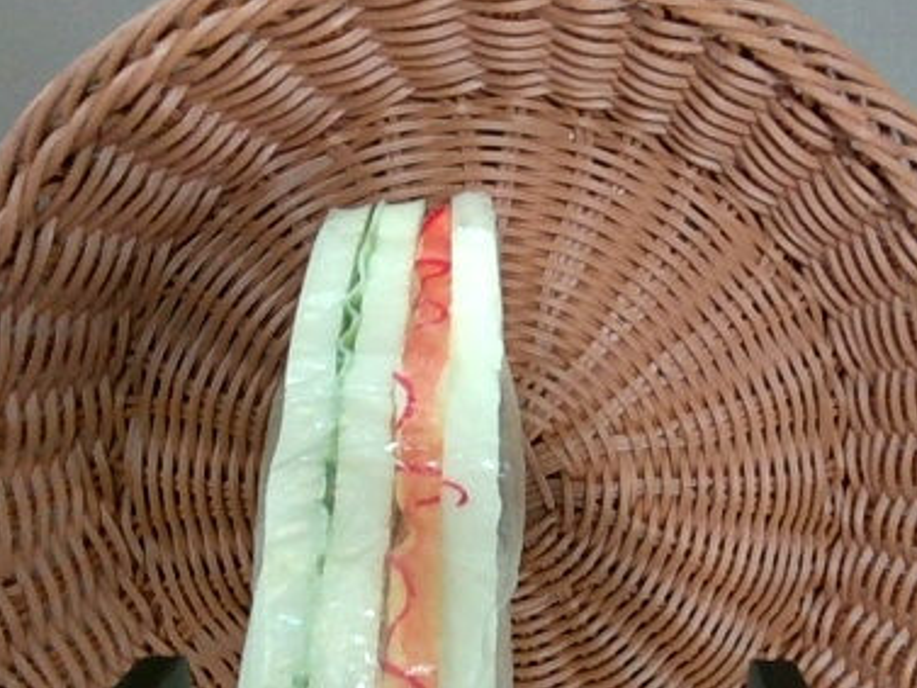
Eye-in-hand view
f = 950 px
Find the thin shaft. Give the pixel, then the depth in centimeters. No thin shaft visible
What's the lateral misalignment of the sandwich at (x=380, y=531) relative to the jaws in centimeters? left 2.2
